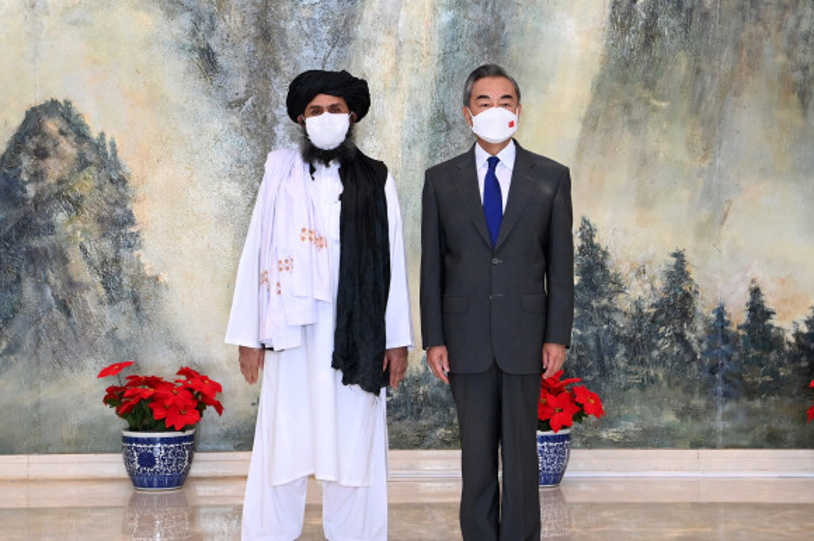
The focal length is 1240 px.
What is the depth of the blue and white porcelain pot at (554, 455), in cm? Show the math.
Opposite edges: (553, 431), (553, 487)
Real size ≈ 28.8 cm
Size in the image = 487 - 431 = 56 px
Distance = focal length × real size / size in the image = 1240 × 28.8 / 56 = 637.7 cm
